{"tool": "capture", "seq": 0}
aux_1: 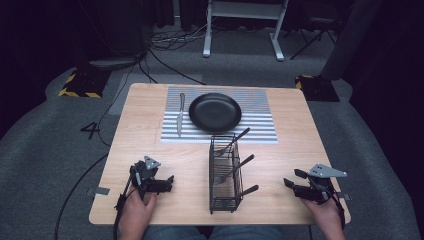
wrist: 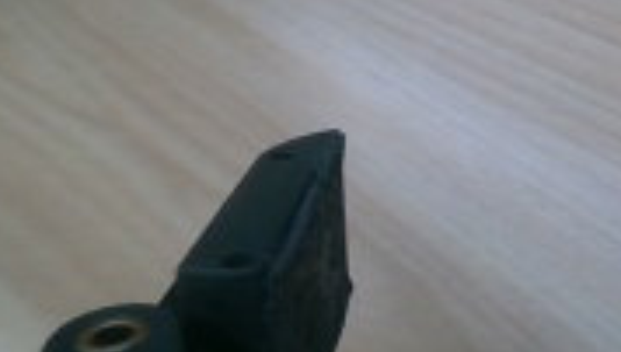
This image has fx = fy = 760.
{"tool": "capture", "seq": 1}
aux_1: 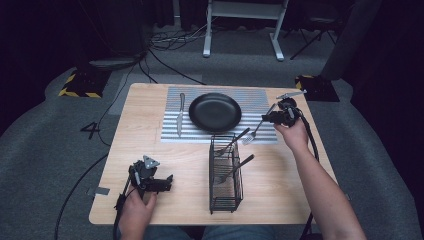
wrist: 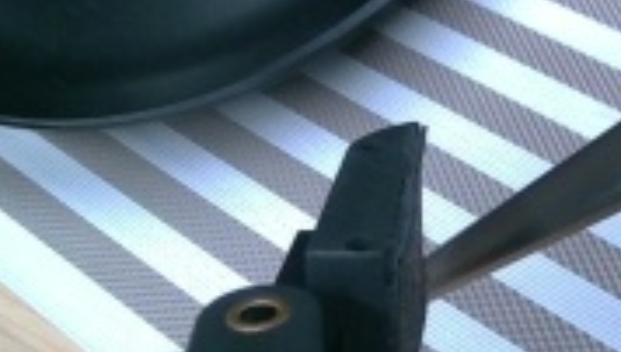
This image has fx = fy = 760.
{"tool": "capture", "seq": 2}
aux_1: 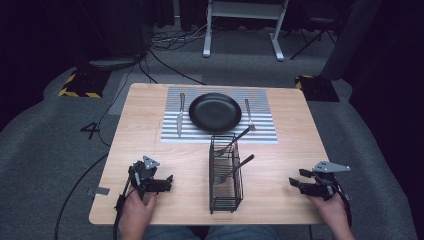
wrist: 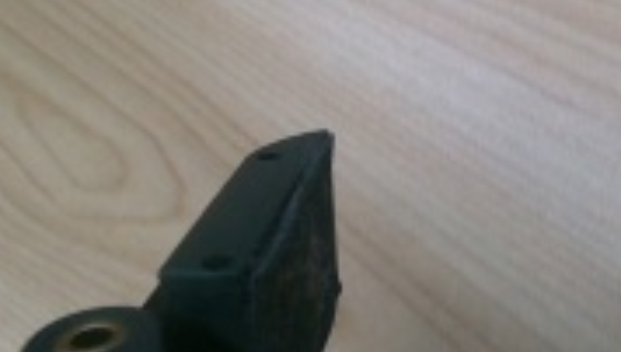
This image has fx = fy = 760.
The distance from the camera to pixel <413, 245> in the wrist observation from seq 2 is 0.131 m.
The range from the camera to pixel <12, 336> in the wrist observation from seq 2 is 0.142 m.
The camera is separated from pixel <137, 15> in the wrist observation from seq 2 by 0.169 m.
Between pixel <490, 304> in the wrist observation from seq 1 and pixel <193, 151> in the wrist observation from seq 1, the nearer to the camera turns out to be pixel <490, 304> in the wrist observation from seq 1.
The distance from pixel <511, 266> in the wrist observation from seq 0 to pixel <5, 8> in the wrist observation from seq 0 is 0.142 m.
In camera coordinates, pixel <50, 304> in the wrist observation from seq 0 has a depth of 0.161 m.
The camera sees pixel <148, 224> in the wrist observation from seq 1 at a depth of 0.222 m.
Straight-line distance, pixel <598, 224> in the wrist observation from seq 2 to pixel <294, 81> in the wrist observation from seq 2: 0.065 m.
